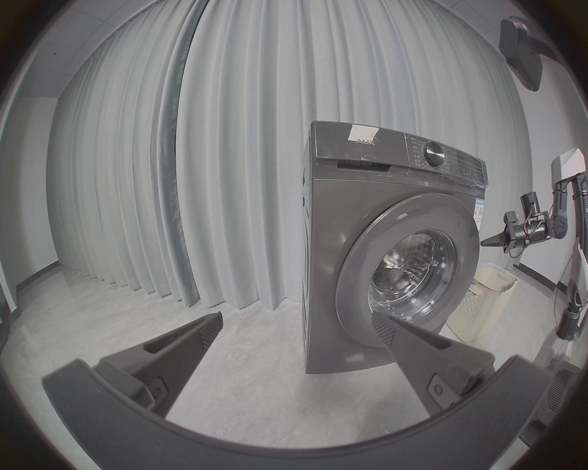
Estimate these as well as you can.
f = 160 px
(1) Which is at a greater distance from the camera, point (x=312, y=375) or point (x=293, y=126)?
Solution: Point (x=293, y=126) is farther.
(2) From this vantage point, how far off is point (x=170, y=240), in inches? A rough figure will do.
Solution: Estimated at 29 inches.
(3) I'd like the distance from the camera to point (x=288, y=111). Answer in inches. A rough figure will do.
Solution: Roughly 26 inches.
(4) How much distance separates the camera from point (x=196, y=331), in inches? A rough figure will do.
Solution: About 3 inches.
(5) For this image, determine the depth of point (x=220, y=125). Answer in inches. A rough figure will do.
Solution: The camera is 24 inches from point (x=220, y=125).
(6) Camera-to-point (x=416, y=286) range, in inches? A rough figure will do.
Solution: Its depth is about 19 inches.
